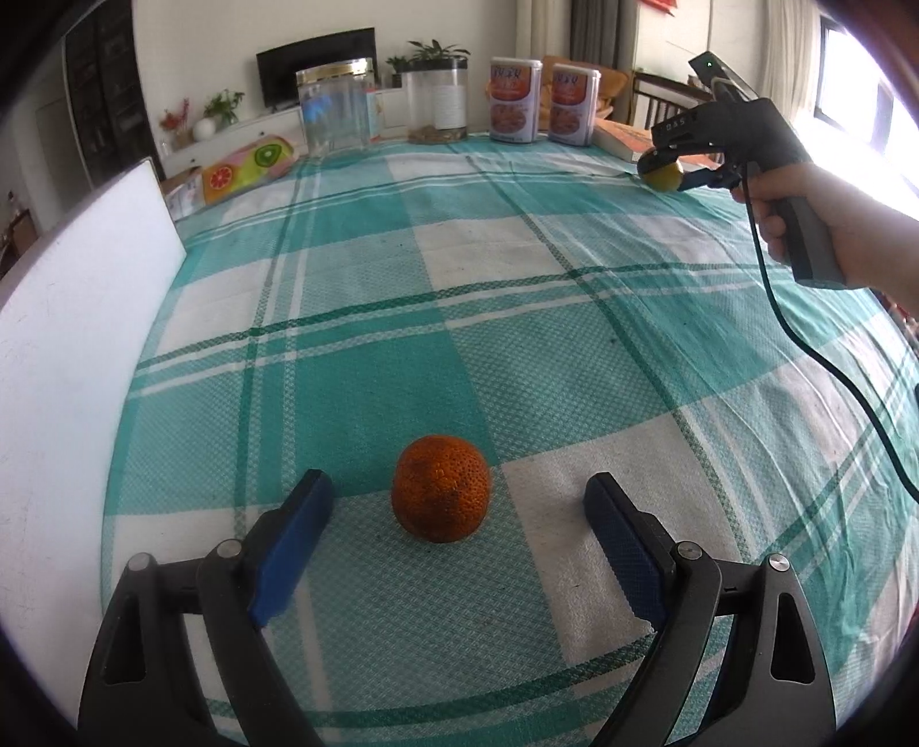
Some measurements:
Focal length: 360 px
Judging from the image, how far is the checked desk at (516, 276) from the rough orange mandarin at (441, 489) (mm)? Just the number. 137
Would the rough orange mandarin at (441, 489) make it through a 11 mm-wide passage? No
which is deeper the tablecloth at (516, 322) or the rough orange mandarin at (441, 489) tablecloth
